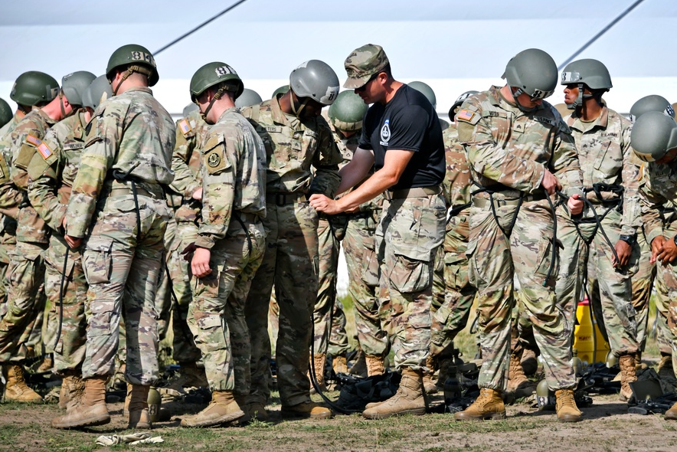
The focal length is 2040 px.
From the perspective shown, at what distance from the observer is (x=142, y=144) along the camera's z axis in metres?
13.3

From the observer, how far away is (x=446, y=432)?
13.2 meters

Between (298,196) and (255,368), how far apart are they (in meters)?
1.31

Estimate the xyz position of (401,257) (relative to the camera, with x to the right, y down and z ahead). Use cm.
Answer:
(44, 22, 1411)

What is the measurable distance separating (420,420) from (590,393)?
10.9 ft

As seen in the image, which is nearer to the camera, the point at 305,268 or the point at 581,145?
the point at 305,268

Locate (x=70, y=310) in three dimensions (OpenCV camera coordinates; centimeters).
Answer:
(-194, 61, 1474)

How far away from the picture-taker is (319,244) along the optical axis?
1855 cm

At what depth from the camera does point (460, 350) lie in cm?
2147

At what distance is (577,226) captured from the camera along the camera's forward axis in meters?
16.0

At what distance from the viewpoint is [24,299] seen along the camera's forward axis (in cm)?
1646

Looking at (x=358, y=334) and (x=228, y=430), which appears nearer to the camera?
(x=228, y=430)

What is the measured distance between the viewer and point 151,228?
44.0 feet

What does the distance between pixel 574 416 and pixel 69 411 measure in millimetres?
3390

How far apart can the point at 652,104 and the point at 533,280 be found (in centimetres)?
702

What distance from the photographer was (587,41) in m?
31.5

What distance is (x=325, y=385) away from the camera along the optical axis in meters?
18.2

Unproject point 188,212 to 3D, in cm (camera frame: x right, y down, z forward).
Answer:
(-128, -11, 1737)

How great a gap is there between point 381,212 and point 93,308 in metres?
6.18

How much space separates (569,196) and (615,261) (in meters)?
3.20

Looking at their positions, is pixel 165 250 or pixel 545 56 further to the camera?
pixel 165 250
